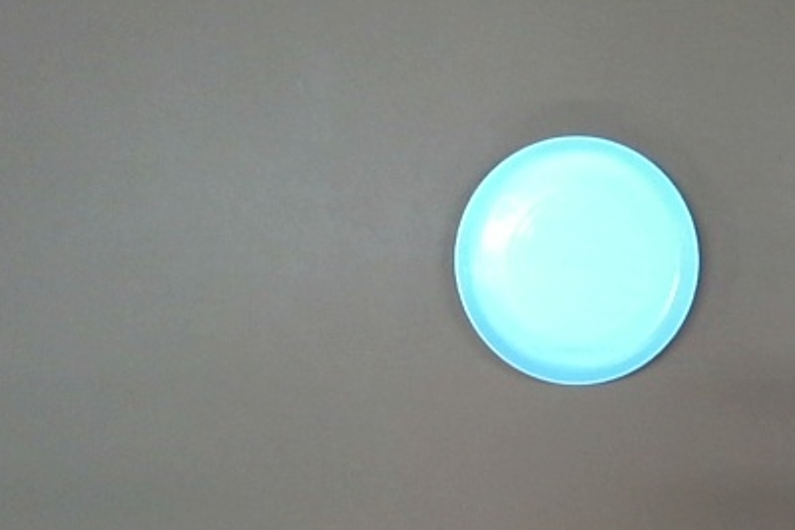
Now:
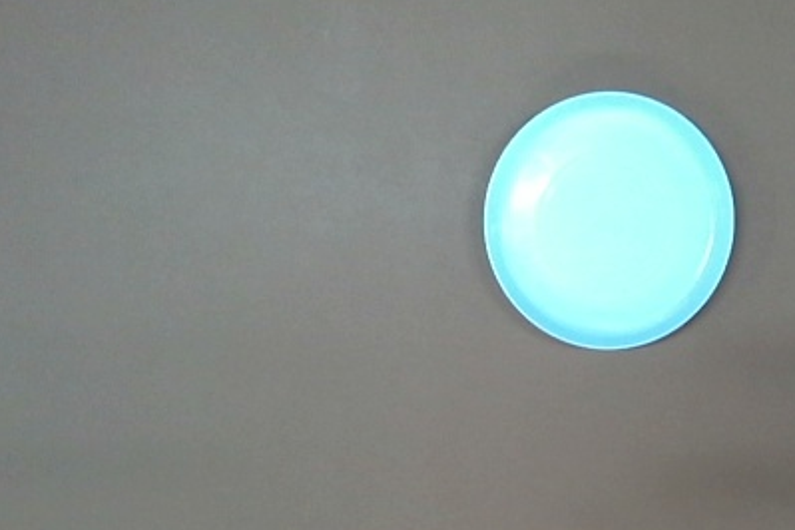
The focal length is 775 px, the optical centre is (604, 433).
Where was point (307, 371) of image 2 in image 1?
[283, 410]
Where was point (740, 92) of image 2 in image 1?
[701, 135]
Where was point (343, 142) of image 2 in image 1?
[317, 187]
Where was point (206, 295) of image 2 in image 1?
[182, 337]
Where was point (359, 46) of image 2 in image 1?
[332, 95]
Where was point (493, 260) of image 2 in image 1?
[464, 299]
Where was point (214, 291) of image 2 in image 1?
[190, 333]
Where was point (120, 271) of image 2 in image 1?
[96, 315]
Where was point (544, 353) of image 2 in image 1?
[517, 389]
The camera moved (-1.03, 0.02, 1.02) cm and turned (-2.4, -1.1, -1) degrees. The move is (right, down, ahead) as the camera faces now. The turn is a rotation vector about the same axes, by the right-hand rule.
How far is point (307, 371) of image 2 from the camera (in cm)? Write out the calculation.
In image 1: (283, 410)
Lens distortion: small
Without the rotation = (283, 410) rotated by (2.4, 1.1, 1) degrees = (300, 372)
Shift in x = 300 - 307 = -7 px, too small to triangulate
Depth: about 62.0 cm
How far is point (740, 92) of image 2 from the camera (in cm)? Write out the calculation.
In image 1: (701, 135)
Lens distortion: small
Without the rotation = (701, 135) rotated by (2.4, 1.1, 1) degrees = (724, 98)
Shift in x = 724 - 740 = -16 px
Pixels from centre = 724 - 604 = 120 px
Depth = (focal length * move right - pixels from centre * move ahead) / shift = (775 * (-1.03) - 120 * 1.02) / (-16) = (-798.25 - 122.4) / (-16) = -920.65 / (-16) = 57.5 cm
